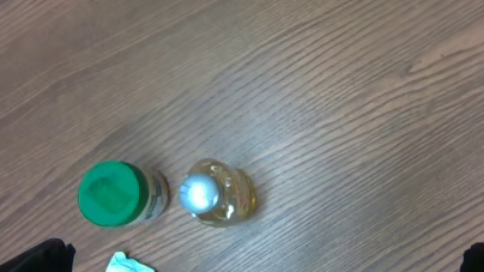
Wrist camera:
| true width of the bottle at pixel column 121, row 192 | 6.2 cm |
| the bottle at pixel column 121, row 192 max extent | 9.4 cm |
